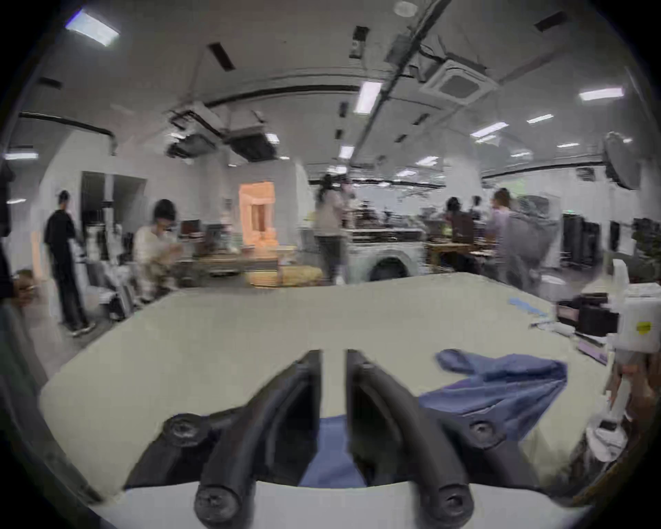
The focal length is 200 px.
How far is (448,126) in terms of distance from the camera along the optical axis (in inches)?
191.11

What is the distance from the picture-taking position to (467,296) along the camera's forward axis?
30.53 inches

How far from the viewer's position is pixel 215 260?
1059 mm

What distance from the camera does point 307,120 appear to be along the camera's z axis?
591.3 cm

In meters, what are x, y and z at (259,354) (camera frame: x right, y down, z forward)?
(-0.194, 0.242, 0.475)

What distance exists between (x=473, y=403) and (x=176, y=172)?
251.06 inches

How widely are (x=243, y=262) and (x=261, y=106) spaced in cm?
668.6

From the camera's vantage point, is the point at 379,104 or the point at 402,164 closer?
the point at 379,104

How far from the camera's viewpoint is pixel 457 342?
46.6cm

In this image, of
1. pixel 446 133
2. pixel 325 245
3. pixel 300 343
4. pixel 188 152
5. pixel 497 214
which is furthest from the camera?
pixel 446 133

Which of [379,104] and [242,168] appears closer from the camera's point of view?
[379,104]

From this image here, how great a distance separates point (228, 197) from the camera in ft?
18.034

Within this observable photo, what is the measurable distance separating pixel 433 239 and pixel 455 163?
584.0cm

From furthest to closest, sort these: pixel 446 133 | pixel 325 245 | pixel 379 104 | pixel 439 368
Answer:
pixel 446 133 > pixel 379 104 > pixel 325 245 > pixel 439 368

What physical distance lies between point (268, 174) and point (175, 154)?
120.27 inches

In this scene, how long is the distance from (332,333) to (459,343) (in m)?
0.388

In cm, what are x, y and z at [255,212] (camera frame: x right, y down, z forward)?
(-241.9, -169.8, 591.2)

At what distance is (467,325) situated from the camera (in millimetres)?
545

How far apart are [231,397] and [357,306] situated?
592 mm

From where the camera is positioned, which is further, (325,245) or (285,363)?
(325,245)

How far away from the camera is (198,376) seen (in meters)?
0.353

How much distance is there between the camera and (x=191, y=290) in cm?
100.6

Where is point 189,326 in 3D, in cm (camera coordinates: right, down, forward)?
(-52.1, 22.8, 58.2)
